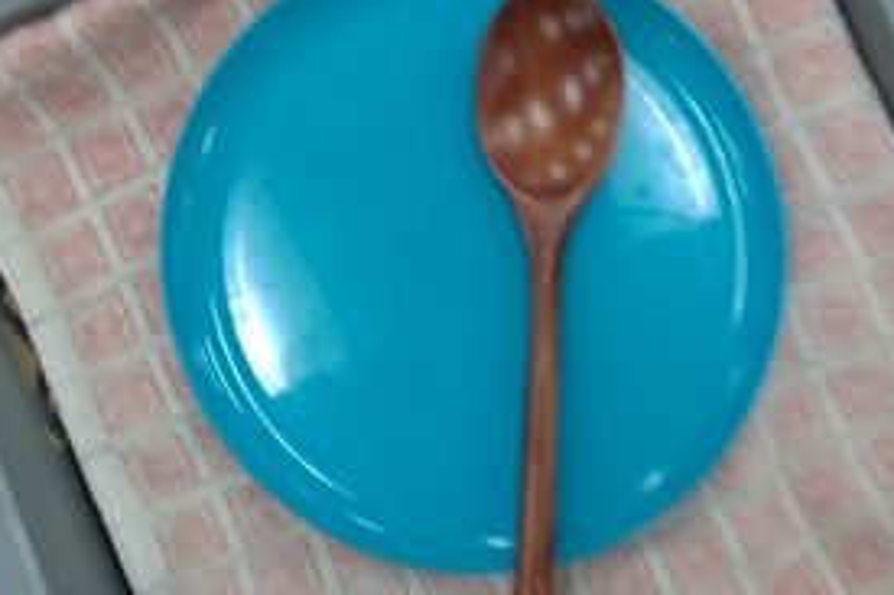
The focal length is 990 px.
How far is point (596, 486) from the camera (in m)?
0.282
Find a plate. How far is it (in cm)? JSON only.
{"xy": [346, 261], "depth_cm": 28.9}
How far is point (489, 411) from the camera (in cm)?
28.5
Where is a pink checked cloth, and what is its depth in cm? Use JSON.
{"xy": [824, 586], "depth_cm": 28.2}
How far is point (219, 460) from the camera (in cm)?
29.4
